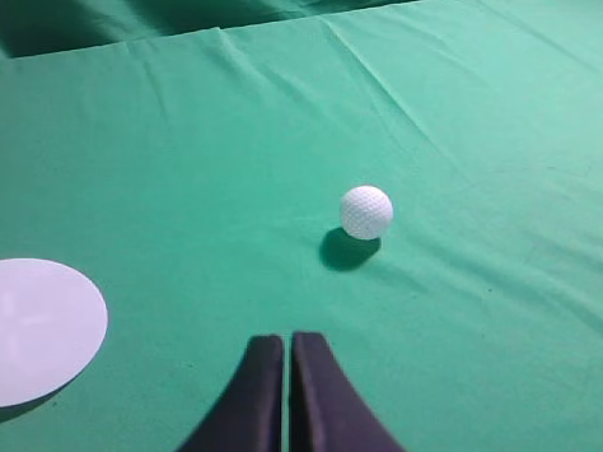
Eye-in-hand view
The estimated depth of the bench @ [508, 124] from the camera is 23.7 inches.
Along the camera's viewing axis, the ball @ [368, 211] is 17.5 inches out.
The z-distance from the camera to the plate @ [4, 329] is 15.5 inches.
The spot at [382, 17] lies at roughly 30.8 inches from the camera.
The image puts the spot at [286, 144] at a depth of 22.4 inches.
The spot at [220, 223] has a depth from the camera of 19.1 inches.
